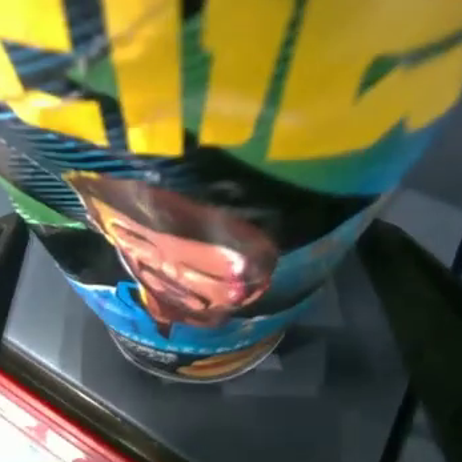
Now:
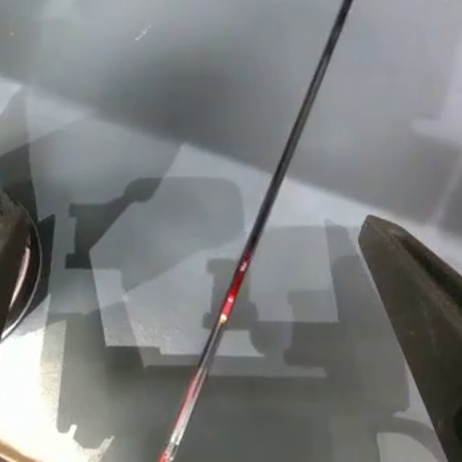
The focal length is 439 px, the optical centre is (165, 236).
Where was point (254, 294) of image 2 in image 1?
hidden
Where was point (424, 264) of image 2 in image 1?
on the gripper
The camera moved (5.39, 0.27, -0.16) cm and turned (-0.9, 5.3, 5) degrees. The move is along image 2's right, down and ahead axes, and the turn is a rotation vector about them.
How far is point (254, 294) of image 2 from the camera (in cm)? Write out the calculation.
Match in image 1: hidden, so can't triangulate
Depth ≈ 16.7 cm
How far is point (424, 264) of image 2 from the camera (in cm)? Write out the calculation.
Match in image 1: it moves with the camera, so can't triangulate
Depth ≈ 10.0 cm
